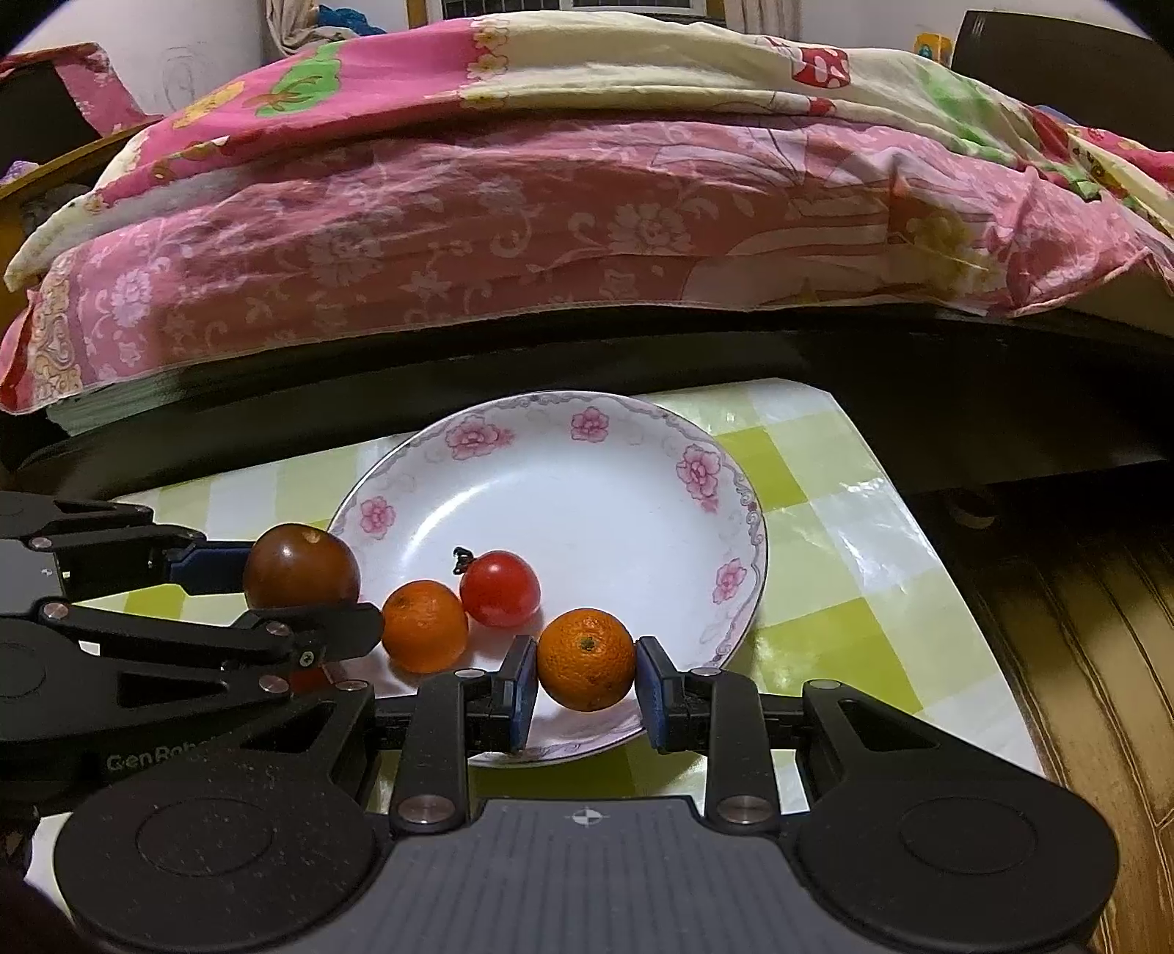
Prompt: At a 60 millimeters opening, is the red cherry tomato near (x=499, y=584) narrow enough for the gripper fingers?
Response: yes

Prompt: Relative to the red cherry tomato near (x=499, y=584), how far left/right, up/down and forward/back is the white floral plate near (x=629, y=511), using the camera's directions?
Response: 52 millimeters right, 27 millimeters up, 48 millimeters forward

